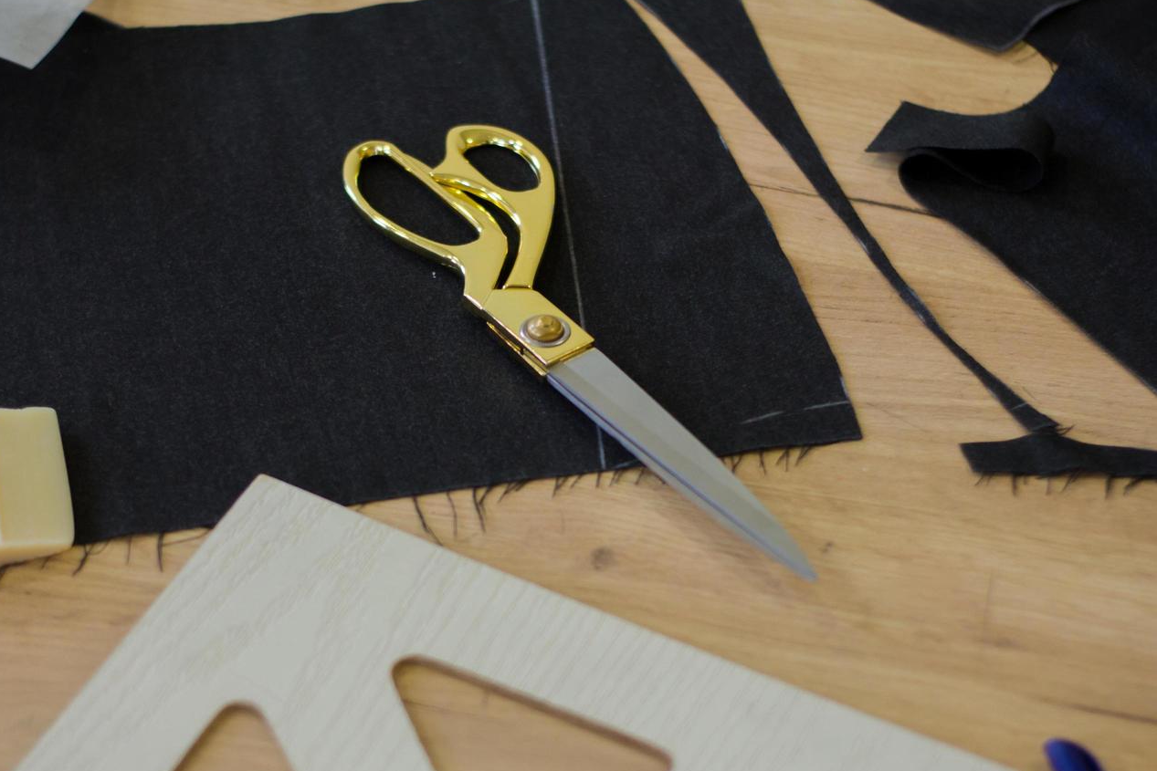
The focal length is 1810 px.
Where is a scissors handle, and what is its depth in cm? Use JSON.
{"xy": [490, 236], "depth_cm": 69.9}
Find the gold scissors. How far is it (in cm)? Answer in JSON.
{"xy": [556, 327], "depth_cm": 66.2}
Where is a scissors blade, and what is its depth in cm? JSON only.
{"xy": [673, 452], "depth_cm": 63.0}
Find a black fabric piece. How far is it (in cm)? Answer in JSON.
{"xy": [974, 143], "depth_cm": 74.3}
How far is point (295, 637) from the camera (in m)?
0.601
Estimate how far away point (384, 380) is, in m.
0.675
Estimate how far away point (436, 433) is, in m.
0.663
